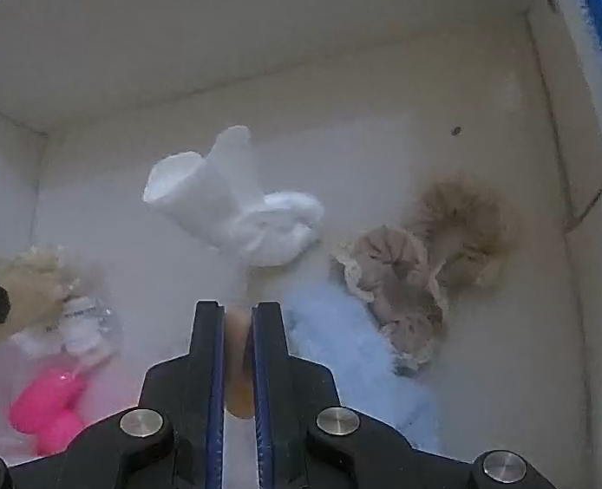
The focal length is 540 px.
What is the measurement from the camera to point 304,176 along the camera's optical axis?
0.839 feet

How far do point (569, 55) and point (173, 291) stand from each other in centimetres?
21.4

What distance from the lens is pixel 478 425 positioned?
0.20 m

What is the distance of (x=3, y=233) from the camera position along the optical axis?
1.011 ft

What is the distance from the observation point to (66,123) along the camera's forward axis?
13.00 inches

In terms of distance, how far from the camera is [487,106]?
225 mm

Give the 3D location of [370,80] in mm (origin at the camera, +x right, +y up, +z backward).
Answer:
(36, 80, -254)

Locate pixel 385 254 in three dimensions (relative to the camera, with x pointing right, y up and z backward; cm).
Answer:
(3.2, -0.4, -19.8)

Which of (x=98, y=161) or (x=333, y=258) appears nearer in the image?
(x=333, y=258)

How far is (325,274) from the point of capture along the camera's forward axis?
0.19 meters

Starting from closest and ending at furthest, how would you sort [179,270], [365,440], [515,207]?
[365,440], [515,207], [179,270]

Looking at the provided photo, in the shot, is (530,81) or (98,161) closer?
(530,81)

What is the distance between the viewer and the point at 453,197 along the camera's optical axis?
0.21 metres

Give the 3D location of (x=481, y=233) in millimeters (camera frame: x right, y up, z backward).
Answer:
(73, 3, -207)

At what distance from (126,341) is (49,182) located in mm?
138

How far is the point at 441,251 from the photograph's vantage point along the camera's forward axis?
0.21 meters

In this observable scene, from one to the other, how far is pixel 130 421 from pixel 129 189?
0.791 feet

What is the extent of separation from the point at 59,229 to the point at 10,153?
0.07m

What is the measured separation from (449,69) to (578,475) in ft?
0.61

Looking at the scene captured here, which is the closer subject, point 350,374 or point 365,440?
point 365,440

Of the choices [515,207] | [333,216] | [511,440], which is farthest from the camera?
[333,216]

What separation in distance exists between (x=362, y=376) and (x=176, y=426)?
93 mm

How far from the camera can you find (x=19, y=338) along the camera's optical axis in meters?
0.31
